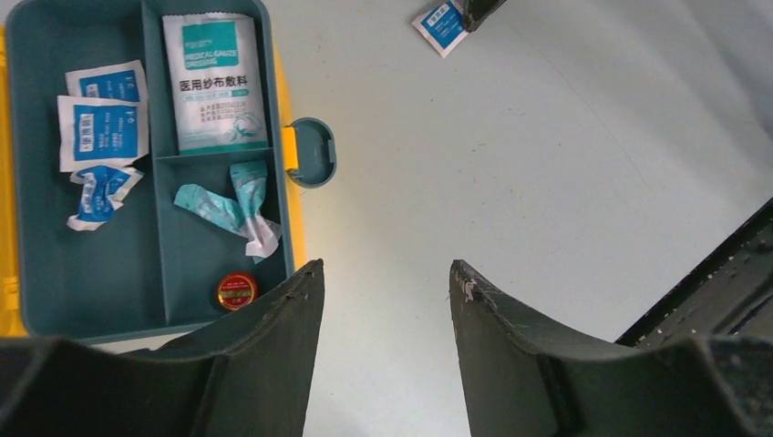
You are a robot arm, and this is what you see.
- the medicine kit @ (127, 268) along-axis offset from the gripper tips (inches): 2.3
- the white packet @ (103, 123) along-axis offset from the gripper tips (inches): 5.0
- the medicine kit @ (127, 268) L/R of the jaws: left
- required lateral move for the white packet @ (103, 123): left
